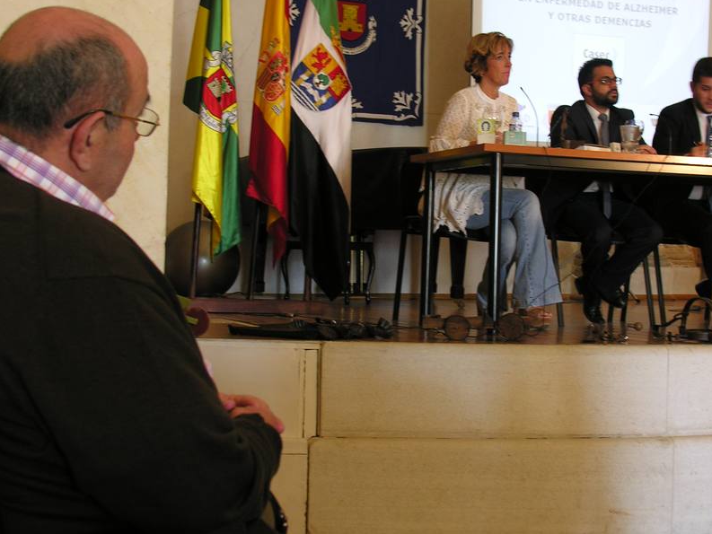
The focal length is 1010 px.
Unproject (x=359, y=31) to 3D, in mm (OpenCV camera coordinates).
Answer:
(24, -1600, 6866)

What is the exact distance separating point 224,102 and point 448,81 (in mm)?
2613

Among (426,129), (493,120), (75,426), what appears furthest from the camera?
(426,129)

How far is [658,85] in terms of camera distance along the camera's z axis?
6943mm

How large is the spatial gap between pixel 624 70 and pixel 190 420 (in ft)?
20.3

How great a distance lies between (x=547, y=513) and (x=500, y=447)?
26 centimetres

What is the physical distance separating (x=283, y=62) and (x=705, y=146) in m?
2.14

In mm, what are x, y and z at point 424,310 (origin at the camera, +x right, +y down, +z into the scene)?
(280, 176, 4150)

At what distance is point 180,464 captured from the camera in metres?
1.22

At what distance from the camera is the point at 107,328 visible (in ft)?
3.94

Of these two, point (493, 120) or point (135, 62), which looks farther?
point (493, 120)

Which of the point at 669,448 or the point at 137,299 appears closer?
the point at 137,299

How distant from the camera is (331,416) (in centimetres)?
325

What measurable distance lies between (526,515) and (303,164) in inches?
97.7

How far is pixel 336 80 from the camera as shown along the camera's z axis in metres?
5.26

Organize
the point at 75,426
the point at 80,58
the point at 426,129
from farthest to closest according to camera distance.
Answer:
the point at 426,129
the point at 80,58
the point at 75,426

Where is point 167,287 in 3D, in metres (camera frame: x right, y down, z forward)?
(-0.25, 0.03, 1.35)

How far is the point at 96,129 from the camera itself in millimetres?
1434

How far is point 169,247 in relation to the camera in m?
6.00

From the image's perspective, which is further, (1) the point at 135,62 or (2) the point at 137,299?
(1) the point at 135,62

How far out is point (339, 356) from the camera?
3.26m

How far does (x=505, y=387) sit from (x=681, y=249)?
5084mm

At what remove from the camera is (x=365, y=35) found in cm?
689
